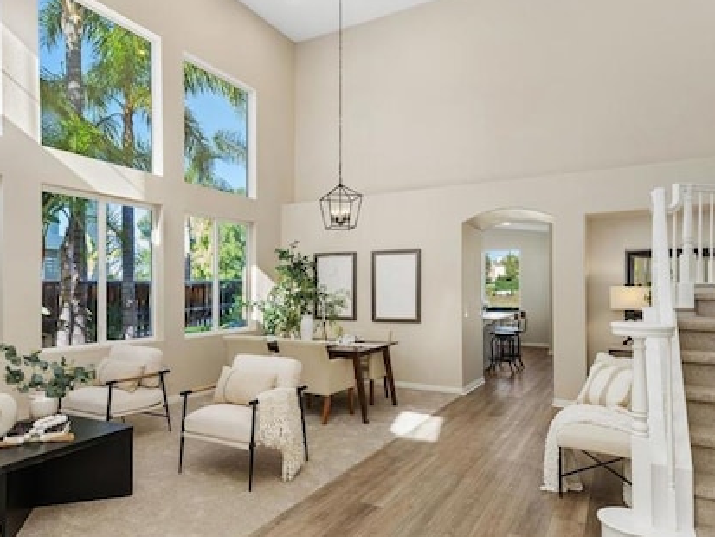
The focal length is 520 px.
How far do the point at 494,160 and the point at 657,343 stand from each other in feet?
16.1

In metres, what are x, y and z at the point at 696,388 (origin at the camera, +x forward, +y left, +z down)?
(3.26, -1.95, 0.70)

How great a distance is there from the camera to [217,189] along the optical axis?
7.37 m

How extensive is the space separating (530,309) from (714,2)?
24.5ft

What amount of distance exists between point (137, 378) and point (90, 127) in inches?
117

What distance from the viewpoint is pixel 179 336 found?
650cm

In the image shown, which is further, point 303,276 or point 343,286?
point 343,286

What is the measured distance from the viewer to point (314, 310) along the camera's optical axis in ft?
21.7

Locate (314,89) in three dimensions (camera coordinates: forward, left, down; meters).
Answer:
(8.89, 0.77, -3.05)

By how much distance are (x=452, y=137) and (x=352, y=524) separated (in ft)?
19.4

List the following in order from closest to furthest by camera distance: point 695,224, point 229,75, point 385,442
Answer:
point 385,442 < point 695,224 < point 229,75

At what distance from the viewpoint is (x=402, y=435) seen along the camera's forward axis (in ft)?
16.8

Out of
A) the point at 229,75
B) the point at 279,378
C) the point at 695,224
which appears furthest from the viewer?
the point at 229,75

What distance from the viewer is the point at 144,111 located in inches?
248

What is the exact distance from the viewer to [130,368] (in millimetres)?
4739

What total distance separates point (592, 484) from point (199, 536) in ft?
9.13

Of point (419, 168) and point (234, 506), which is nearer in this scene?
point (234, 506)

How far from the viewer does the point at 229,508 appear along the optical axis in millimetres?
3277

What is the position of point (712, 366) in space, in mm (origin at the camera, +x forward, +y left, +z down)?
(3410, -2125, 596)

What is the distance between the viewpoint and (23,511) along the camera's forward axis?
302 centimetres

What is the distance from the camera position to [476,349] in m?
7.86

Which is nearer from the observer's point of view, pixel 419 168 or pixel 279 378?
pixel 279 378

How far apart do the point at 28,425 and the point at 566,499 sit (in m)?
3.68
